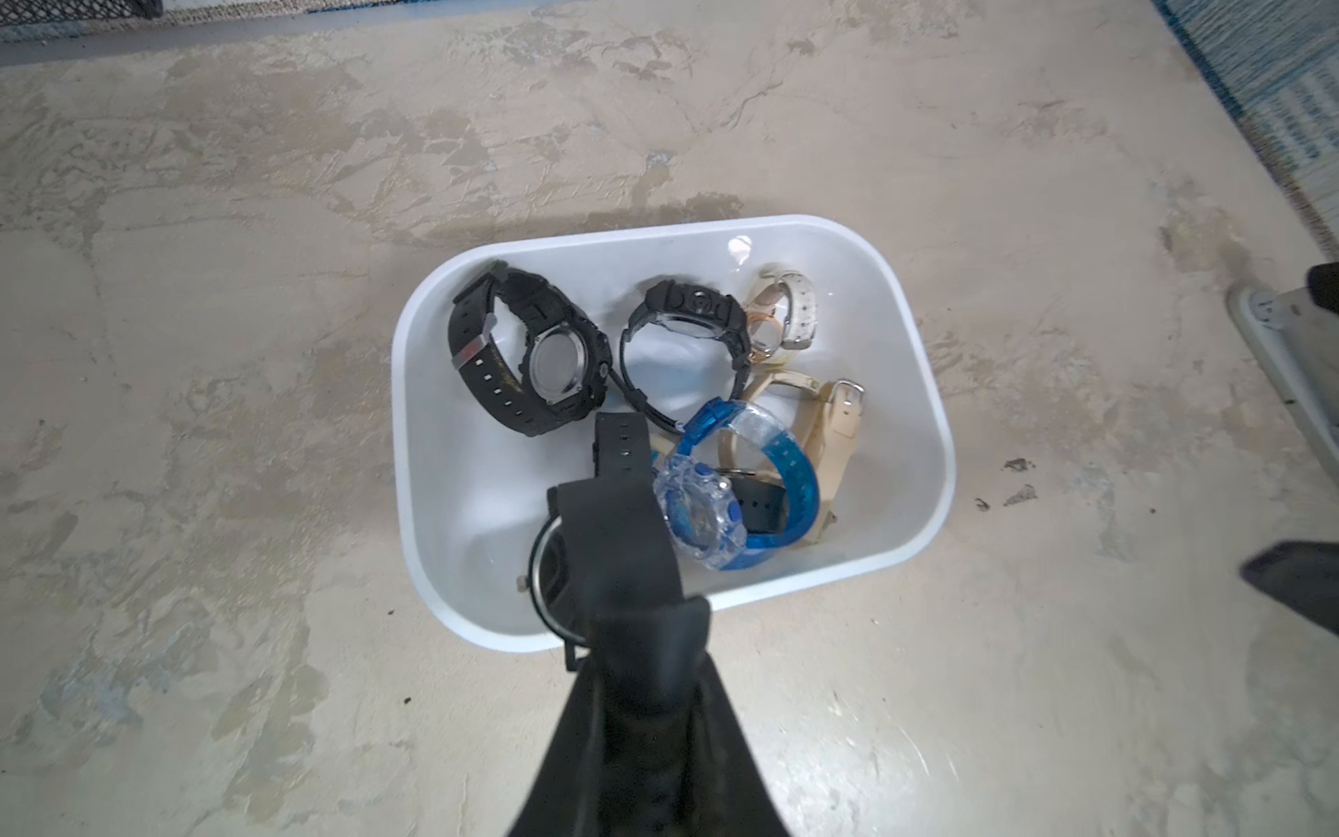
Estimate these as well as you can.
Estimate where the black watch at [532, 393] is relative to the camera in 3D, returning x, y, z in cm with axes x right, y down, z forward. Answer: (-4.8, -0.5, 19.7)
